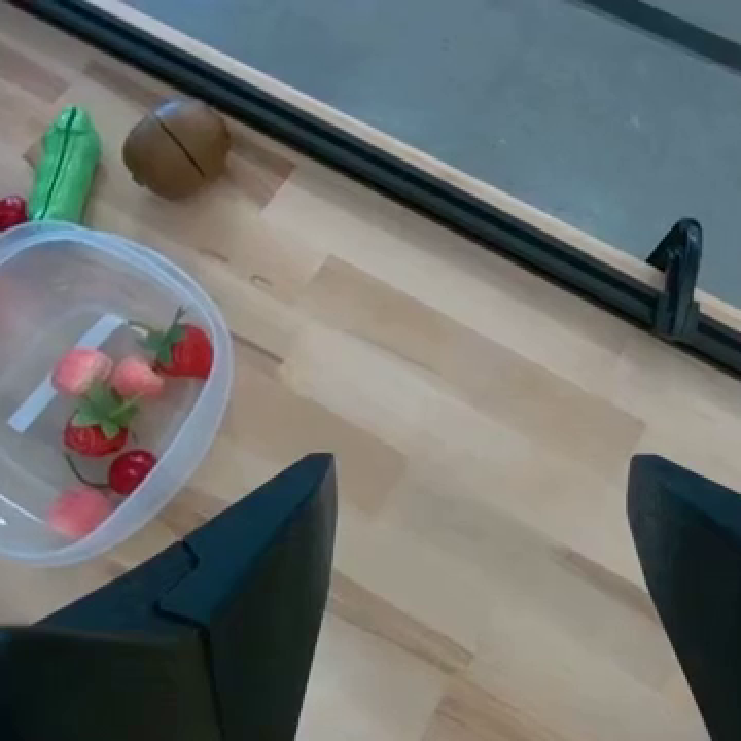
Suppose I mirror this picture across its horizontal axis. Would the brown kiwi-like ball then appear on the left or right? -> left
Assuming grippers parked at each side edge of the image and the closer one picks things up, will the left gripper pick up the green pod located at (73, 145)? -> yes
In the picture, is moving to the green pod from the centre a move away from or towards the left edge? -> towards
